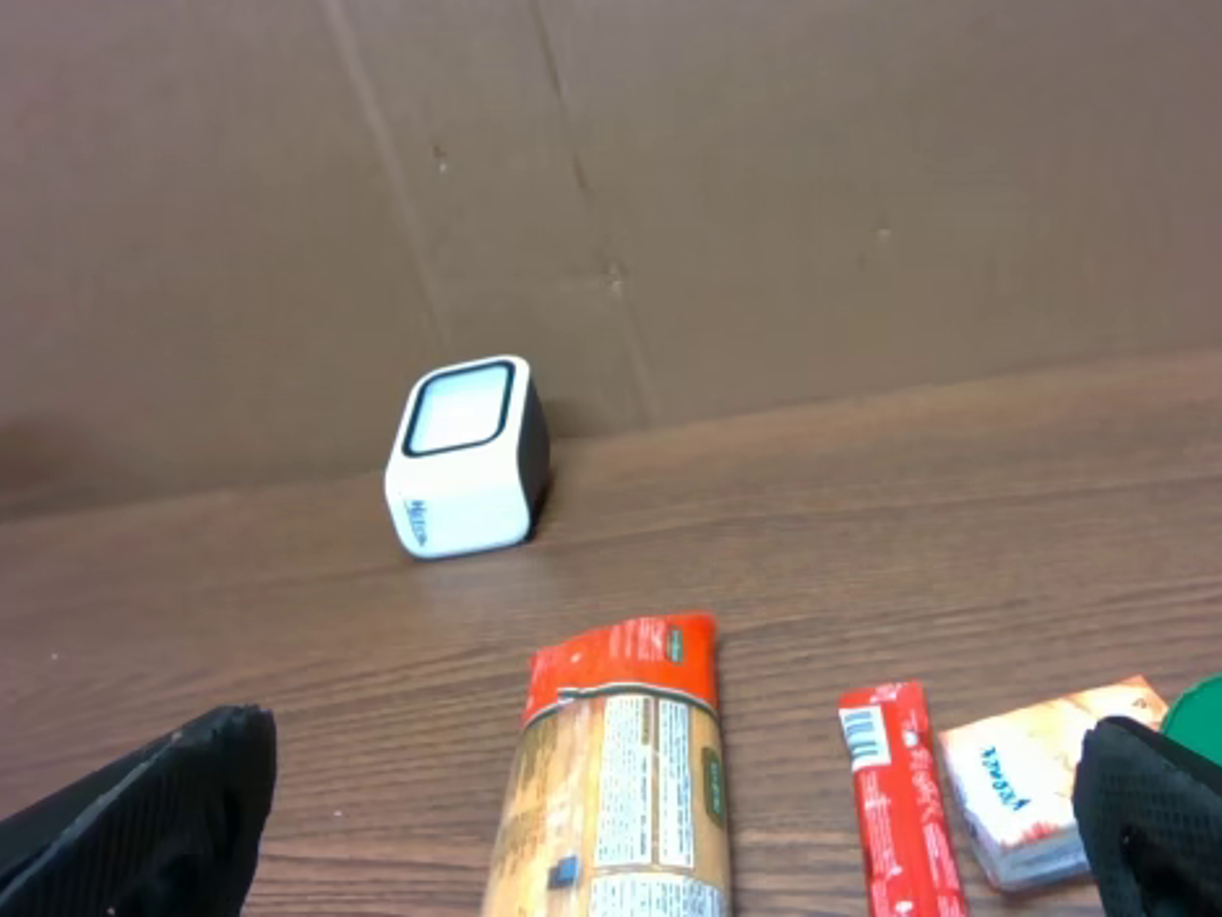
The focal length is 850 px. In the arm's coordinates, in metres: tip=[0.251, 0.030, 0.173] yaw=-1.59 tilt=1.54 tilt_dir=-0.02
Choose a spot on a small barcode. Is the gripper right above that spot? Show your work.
Small barcode: at (858, 720)
Where the gripper would land: below the picture
Error right in the picture: about 0.031 m
Error up in the picture: about 0.178 m
Picture right, in the arm's axes = (cos(yaw), sin(yaw)) = (cos(-1.59), sin(-1.59)) = (-0.019, -1.000)
Picture up, in the arm's axes = (-sin(yaw), cos(yaw)) = (1.000, -0.019)
Move = error right * picture right + error up * picture up = 0.031 * (-0.019, -1.000) + 0.178 * (1.000, -0.019) = (0.177, -0.034) m
New position = tip + move = (0.251, 0.030) + (0.177, -0.034) = (0.428, -0.004) m
Length of the move = sqrt(0.177^2 + (-0.034)^2) = 0.180 m
Lined up (within 0.02 m)? 0.180 >= 0.02, so no
